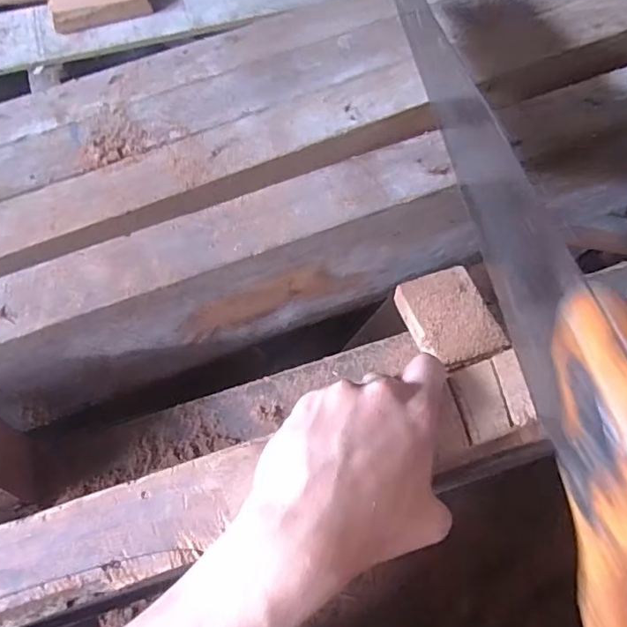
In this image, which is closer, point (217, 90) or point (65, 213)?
point (65, 213)

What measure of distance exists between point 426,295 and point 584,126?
0.559ft

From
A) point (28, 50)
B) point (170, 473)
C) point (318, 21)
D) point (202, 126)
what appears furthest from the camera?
point (28, 50)

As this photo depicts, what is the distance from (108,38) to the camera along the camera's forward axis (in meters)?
0.694

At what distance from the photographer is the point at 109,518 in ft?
0.905

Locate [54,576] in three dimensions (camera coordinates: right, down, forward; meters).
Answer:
(-0.135, 0.137, 0.261)

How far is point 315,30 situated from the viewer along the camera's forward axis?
46.4 centimetres

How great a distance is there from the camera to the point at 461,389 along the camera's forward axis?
282 mm

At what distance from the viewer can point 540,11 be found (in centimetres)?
47.3

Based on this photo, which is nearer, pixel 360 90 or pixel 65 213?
pixel 65 213

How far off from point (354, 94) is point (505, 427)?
0.943 feet

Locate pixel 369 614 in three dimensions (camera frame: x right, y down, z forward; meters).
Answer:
(0.064, 0.341, 0.584)

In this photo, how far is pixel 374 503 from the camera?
224 millimetres

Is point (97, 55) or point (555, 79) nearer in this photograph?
point (555, 79)

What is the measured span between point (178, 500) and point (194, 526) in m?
0.017

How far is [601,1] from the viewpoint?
47.6cm

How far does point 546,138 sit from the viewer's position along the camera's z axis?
0.408 m

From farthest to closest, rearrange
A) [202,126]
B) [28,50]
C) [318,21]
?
[28,50] > [318,21] > [202,126]

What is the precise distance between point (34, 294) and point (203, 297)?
0.111 metres

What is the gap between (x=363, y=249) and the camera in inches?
16.07

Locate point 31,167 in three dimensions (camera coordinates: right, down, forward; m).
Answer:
(-0.217, -0.112, 0.397)

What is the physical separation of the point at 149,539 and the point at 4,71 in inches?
26.08

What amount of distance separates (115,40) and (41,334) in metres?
0.525
